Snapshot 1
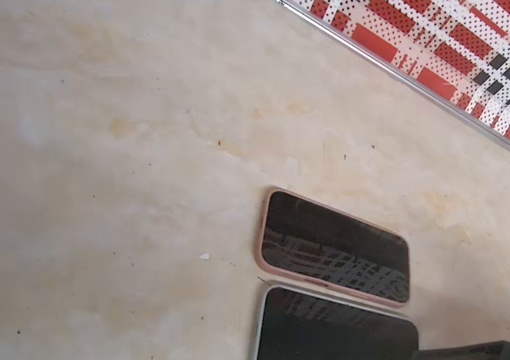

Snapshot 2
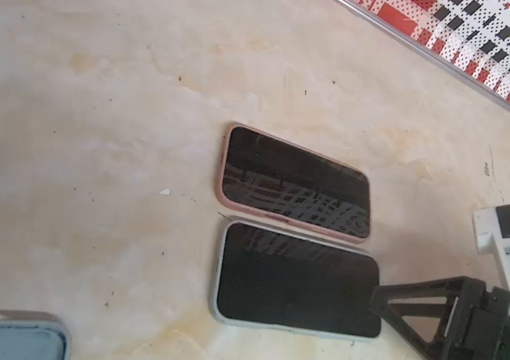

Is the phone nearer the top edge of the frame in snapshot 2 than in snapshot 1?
Yes
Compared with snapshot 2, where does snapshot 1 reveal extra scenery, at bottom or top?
Top
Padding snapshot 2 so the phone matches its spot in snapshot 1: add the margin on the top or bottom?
Top
